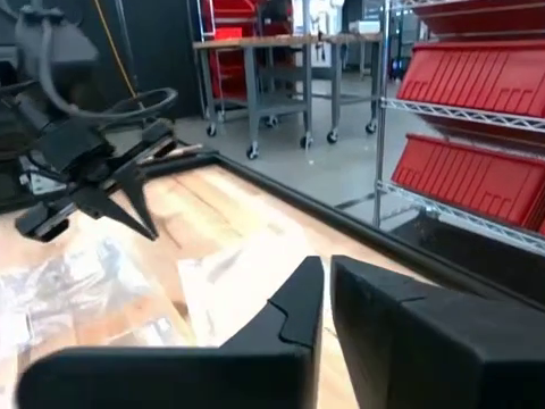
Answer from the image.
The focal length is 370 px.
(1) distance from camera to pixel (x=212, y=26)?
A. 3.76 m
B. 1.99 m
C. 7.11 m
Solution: A
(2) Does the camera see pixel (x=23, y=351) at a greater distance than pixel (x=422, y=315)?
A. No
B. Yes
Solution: B
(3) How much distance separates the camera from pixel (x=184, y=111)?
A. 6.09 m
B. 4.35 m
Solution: B
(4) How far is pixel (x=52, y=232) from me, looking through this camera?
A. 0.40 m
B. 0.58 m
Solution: A
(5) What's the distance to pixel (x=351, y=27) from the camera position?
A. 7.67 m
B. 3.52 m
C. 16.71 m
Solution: B
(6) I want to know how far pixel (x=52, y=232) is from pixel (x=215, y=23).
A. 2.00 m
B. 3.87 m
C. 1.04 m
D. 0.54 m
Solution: B
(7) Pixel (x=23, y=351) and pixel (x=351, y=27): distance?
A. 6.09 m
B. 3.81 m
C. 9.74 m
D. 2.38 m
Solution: B
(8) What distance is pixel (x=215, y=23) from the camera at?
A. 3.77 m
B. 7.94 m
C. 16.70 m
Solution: A
